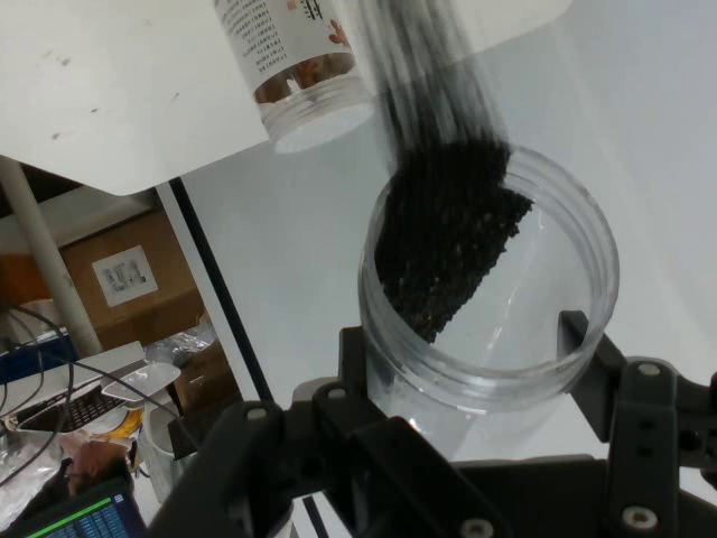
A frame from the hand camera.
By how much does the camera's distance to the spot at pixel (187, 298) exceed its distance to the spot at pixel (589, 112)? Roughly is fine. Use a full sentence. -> Taking the spot at pixel (589, 112) as the reference, the spot at pixel (187, 298) is farther away by 32 centimeters.
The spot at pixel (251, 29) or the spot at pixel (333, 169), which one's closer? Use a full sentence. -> In the depth comparison of the spot at pixel (333, 169) and the spot at pixel (251, 29), the closer one is the spot at pixel (251, 29).
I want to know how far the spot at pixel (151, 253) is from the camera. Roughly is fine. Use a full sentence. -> The distance from the camera to the spot at pixel (151, 253) is 134 centimeters.
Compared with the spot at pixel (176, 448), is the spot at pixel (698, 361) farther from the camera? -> no
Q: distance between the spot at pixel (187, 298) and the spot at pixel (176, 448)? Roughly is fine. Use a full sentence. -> The segment joining the spot at pixel (187, 298) and the spot at pixel (176, 448) has a length of 76 centimeters.
